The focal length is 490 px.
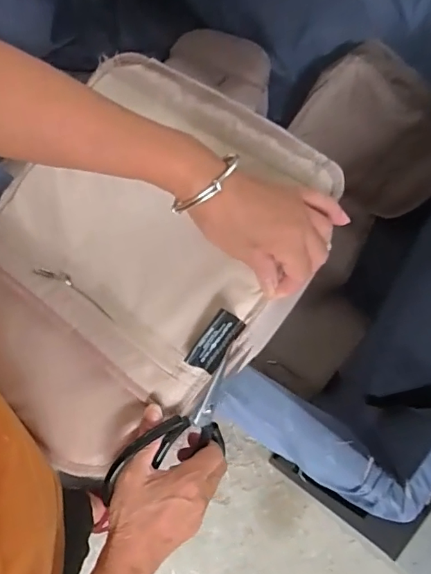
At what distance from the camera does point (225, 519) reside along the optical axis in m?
1.15

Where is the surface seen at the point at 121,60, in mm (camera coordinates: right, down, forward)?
(-97, -230, 513)

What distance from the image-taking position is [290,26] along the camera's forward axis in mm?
1265

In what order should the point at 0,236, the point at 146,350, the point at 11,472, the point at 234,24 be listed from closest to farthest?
the point at 11,472, the point at 146,350, the point at 0,236, the point at 234,24

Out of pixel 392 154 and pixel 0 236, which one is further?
pixel 392 154

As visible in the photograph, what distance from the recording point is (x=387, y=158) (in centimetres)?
118.9

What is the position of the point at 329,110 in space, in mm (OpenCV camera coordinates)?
(264, -410, 1201)

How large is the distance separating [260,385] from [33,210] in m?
0.30

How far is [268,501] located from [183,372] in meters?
0.87

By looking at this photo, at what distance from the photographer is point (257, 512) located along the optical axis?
116.0cm

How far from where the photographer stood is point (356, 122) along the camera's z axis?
1.19 meters

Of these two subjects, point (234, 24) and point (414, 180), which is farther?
point (234, 24)

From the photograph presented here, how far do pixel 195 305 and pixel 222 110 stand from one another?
0.19m

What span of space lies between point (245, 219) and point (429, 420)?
358 mm

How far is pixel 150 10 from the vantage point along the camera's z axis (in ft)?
4.40

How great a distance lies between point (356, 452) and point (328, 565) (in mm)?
796

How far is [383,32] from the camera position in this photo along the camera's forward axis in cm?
113.1

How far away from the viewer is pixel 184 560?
3.660 feet

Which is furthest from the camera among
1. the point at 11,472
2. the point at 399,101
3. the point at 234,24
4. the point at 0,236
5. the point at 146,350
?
the point at 234,24

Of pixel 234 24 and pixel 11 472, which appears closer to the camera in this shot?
pixel 11 472

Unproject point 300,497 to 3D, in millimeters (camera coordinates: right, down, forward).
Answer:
(200, 504, 1166)

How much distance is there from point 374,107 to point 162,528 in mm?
1036

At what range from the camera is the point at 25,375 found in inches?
18.67
